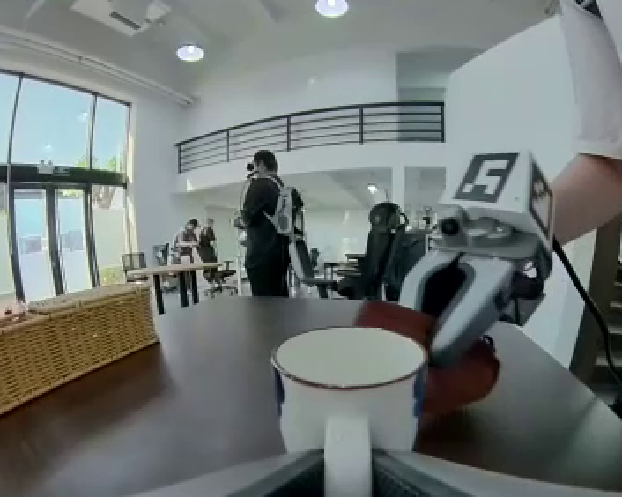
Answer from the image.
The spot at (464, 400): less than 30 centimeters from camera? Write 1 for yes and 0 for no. 1
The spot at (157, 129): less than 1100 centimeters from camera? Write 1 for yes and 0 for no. 1
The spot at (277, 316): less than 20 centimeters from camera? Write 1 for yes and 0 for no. 0
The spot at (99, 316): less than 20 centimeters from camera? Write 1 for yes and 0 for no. 0
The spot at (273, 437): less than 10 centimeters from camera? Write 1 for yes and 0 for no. 0
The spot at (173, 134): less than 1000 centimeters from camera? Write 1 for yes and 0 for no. 1
